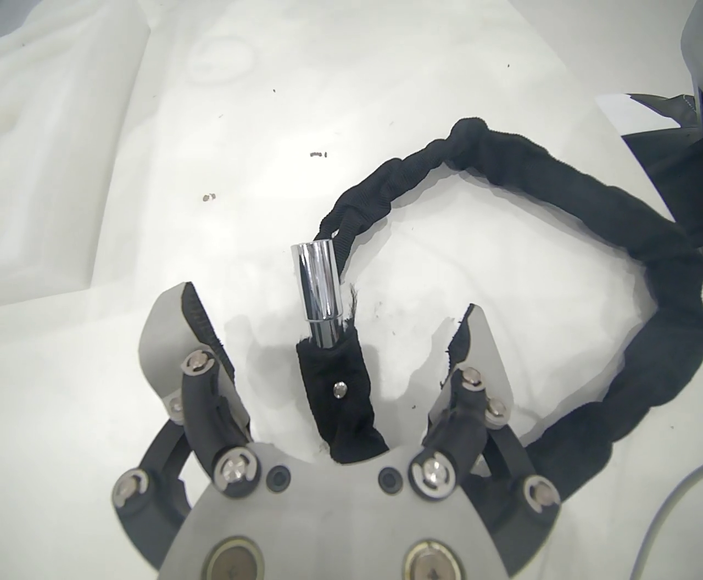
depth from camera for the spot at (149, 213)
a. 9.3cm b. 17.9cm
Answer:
b. 17.9cm
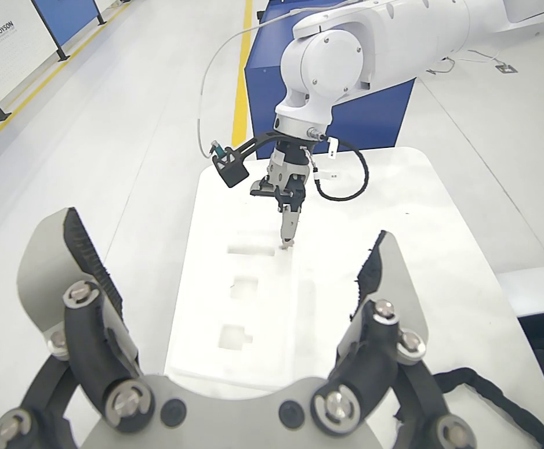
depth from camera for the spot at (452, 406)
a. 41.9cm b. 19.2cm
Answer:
a. 41.9cm
